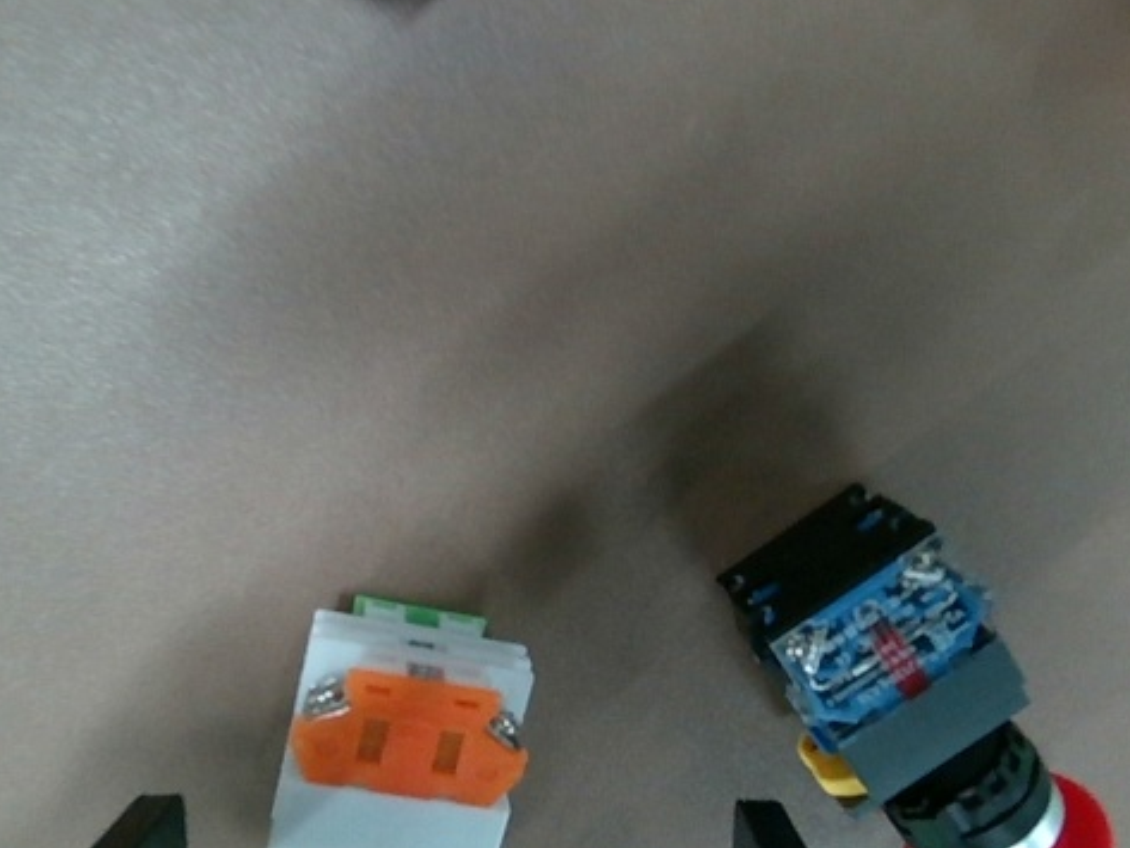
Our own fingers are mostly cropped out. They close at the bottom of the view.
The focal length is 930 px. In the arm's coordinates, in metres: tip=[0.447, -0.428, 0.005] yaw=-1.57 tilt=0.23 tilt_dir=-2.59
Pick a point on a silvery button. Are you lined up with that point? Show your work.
Silvery button: at (400, 782)
Where the gripper would land: (463, 819)
Gap right in the picture ≈ -0.010 m
Gap up in the picture ≈ 0.016 m
Picture right, in the arm's axes = (cos(yaw), sin(yaw)) = (cos(-1.57), sin(-1.57)) = (0.001, -1.000)
Picture up, in the arm's axes = (-sin(yaw), cos(yaw)) = (1.000, 0.001)
Move = gap right × picture right + gap up × picture up = -0.010 × (0.001, -1.000) + 0.016 × (1.000, 0.001) = (0.016, 0.010) m
Goal = tip + move = (0.447, -0.428) + (0.016, 0.010) = (0.463, -0.418) m
Distance to move = √(0.016² + 0.010²) = 0.019 m
Lined up (within 0.02 m)? 0.019 < 0.02, so yes
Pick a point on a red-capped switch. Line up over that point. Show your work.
Red-capped switch: at (932, 722)
Where the gripper would land: (463, 819)
Gap right in the picture ≈ 0.079 m
Gap up in the picture ≈ 0.020 m
Picture right, in the arm's axes = (cos(yaw), sin(yaw)) = (cos(-1.57), sin(-1.57)) = (0.001, -1.000)
Picture up, in the arm's axes = (-sin(yaw), cos(yaw)) = (1.000, 0.001)
Move = gap right × picture right + gap up × picture up = 0.079 × (0.001, -1.000) + 0.020 × (1.000, 0.001) = (0.020, -0.079) m
Goal = tip + move = (0.447, -0.428) + (0.020, -0.079) = (0.467, -0.507) m
Distance to move = √(0.020² + (-0.079)²) = 0.081 m
Lined up already (within 0.02 m)? 0.081 ≥ 0.02, so no
